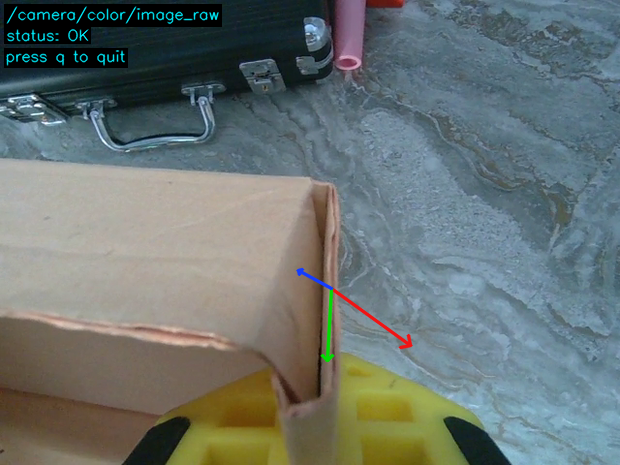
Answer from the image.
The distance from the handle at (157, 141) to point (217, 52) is 9.8 cm.
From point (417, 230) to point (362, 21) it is 17.1 cm.
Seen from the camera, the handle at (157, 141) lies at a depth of 31.8 cm.
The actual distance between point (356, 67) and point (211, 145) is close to 13.6 cm.
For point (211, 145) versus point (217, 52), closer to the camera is point (217, 52).
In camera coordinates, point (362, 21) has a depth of 29.8 cm.
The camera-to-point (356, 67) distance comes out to 30.4 cm.
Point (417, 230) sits 28.0 cm from the camera.
